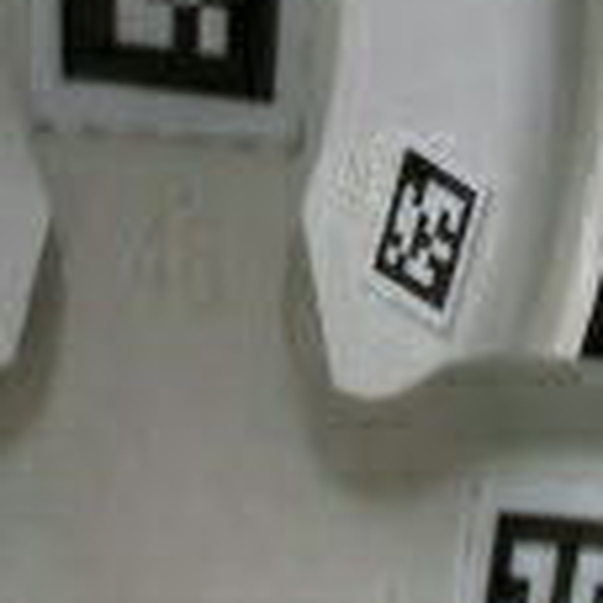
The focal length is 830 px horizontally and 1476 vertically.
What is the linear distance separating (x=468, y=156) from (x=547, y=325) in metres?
0.032

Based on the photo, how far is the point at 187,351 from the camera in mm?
92

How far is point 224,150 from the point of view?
0.083m

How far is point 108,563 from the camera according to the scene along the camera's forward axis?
9.8cm

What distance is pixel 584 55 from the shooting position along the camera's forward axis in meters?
0.202

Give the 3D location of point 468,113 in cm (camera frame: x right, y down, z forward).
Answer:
(4.1, -2.6, 20.6)

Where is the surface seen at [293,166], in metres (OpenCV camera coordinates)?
(-0.001, -0.008, 0.084)

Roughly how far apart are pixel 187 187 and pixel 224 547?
0.027 meters

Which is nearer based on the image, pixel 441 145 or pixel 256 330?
pixel 256 330

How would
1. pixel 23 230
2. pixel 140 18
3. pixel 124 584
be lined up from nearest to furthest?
pixel 140 18 < pixel 124 584 < pixel 23 230

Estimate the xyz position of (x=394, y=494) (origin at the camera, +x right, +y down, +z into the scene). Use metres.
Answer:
(0.011, 0.013, 0.098)

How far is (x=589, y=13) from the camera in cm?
19.8

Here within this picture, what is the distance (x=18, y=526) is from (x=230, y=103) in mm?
37

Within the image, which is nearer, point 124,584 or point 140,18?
point 140,18

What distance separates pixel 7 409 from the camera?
0.092 meters

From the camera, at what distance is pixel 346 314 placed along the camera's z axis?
0.216 meters

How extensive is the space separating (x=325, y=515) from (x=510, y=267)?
13.1 centimetres

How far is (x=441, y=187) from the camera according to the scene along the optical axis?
210 mm

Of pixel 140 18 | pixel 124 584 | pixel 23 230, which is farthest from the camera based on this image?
pixel 23 230

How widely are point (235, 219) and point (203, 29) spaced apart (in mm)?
13

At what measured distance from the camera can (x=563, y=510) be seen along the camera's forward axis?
0.099 m

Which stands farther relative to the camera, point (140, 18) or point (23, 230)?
point (23, 230)
